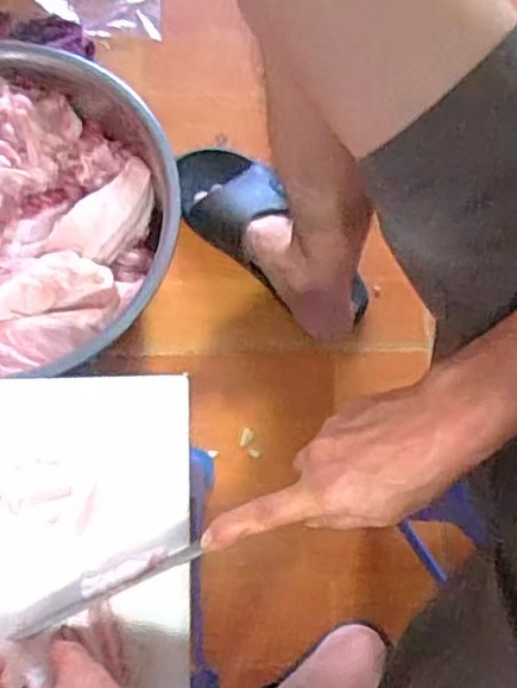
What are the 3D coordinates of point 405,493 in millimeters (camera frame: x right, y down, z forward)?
(87, 88, 422)

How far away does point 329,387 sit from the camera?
808mm

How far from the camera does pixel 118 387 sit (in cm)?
53.9

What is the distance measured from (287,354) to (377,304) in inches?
4.74

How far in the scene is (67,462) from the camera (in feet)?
1.718

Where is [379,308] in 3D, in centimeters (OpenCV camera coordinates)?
(14.0, -4.1, 82.8)

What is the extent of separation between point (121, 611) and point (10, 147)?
47.5 centimetres

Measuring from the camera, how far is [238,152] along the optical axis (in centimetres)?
87.5

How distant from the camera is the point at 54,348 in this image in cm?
73.6

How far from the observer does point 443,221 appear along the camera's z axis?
1.392 ft

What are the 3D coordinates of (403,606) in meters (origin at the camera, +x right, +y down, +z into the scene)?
(0.151, 0.271, 0.743)

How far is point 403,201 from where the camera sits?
17.17 inches

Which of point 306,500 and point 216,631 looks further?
point 216,631

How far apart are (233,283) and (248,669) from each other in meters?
0.405

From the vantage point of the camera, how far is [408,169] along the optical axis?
41.9 centimetres

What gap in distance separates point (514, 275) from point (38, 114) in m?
0.574

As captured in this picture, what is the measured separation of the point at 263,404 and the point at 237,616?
0.722 ft

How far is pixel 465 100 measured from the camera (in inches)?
15.14

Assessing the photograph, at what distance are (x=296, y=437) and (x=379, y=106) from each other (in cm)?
45.5
